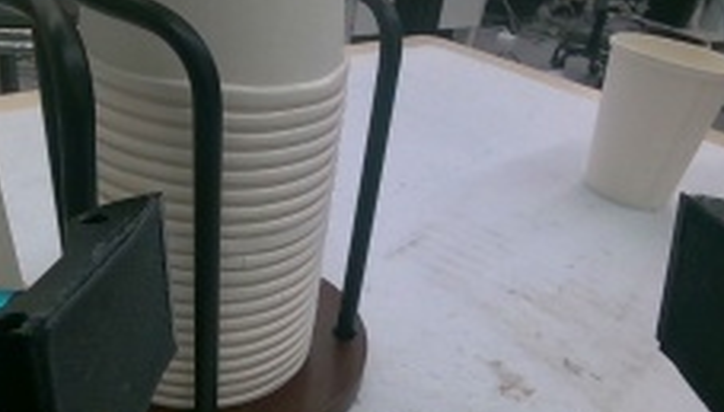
At which pixel can you see the stacked cups, and how far away, in centimeters?
Answer:
(234, 135), 16.9 centimetres
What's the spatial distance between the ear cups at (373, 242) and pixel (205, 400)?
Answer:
I can't find the ear cups in this picture.
